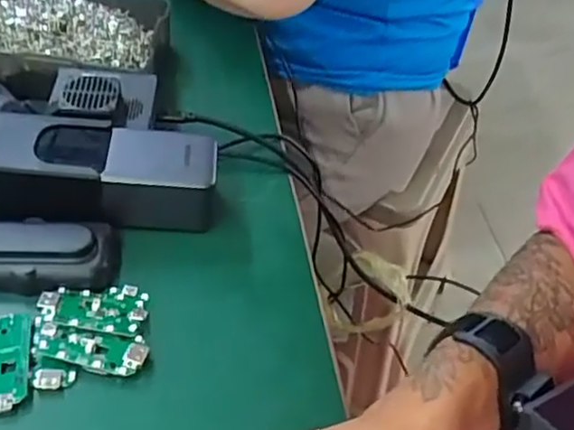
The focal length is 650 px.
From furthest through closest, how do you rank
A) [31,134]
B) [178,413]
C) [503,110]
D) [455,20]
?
[503,110] > [455,20] > [31,134] > [178,413]

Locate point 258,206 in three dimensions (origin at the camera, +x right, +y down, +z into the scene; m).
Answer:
(-0.022, -0.007, 0.490)

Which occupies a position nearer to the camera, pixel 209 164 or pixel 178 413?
pixel 178 413

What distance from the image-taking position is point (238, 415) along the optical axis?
37.7 cm

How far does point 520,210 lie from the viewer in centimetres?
183.5

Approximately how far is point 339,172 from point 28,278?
16.96 inches

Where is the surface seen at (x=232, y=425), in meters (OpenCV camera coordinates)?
(-0.031, 0.122, 0.374)

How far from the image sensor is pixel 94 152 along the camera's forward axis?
440mm

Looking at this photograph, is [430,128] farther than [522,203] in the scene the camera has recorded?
No

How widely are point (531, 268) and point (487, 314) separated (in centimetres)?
5.6

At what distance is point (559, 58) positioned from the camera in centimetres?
188.3

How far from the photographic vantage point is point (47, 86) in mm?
539

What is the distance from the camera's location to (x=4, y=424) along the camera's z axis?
35.9cm

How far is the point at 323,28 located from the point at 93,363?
456 mm

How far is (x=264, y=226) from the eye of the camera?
1.576 ft

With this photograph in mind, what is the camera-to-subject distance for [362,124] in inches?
28.58

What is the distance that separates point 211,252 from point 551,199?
231 millimetres

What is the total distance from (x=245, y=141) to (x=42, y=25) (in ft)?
0.705

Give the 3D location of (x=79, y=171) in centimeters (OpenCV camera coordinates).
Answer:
(-13.6, -2.9, 42.1)

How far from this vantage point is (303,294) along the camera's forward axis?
435 millimetres

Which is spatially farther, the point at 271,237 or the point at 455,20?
the point at 455,20

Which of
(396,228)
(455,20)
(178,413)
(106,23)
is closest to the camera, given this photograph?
(178,413)

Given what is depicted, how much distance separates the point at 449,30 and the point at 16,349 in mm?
580
